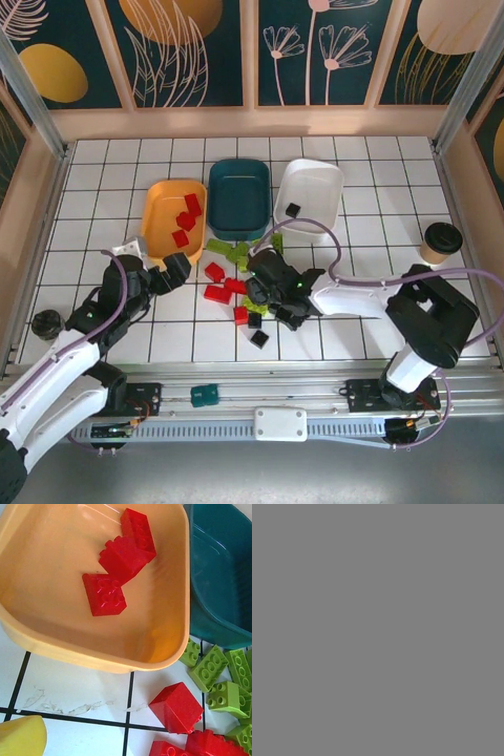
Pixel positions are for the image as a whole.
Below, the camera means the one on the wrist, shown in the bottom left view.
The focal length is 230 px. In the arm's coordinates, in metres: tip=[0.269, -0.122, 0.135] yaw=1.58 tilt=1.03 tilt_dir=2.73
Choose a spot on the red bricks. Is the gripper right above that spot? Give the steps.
Red bricks: pixel (175, 706)
Where the gripper would land: (72, 738)
Gap right in the picture ~ 0.084 m
Gap up in the picture ~ 0.030 m
Picture right, in the arm's axes = (cos(yaw), sin(yaw)) = (cos(1.58), sin(1.58)) = (-0.009, 1.000)
Picture up, in the arm's axes = (-sin(yaw), cos(yaw)) = (-1.000, -0.009)
Move = gap right * picture right + gap up * picture up = 0.084 * (-0.009, 1.000) + 0.030 * (-1.000, -0.009) = (-0.031, 0.084) m
Goal = tip + move = (0.269, -0.122) + (-0.031, 0.084) = (0.238, -0.038) m
Length of the move = sqrt((-0.031)**2 + 0.084**2) = 0.090 m
Lined up (within 0.02 m)? 0.090 >= 0.02, so no
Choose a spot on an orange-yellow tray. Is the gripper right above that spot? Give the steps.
Orange-yellow tray: pixel (57, 645)
Where the gripper would land: (72, 738)
Gap right in the picture ~ -0.035 m
Gap up in the picture ~ 0.051 m
Picture right, in the arm's axes = (cos(yaw), sin(yaw)) = (cos(1.58), sin(1.58)) = (-0.009, 1.000)
Picture up, in the arm's axes = (-sin(yaw), cos(yaw)) = (-1.000, -0.009)
Move = gap right * picture right + gap up * picture up = -0.035 * (-0.009, 1.000) + 0.051 * (-1.000, -0.009) = (-0.051, -0.035) m
Goal = tip + move = (0.269, -0.122) + (-0.051, -0.035) = (0.218, -0.157) m
Length of the move = sqrt((-0.051)**2 + (-0.035)**2) = 0.062 m
Lined up (within 0.02 m)? 0.062 >= 0.02, so no
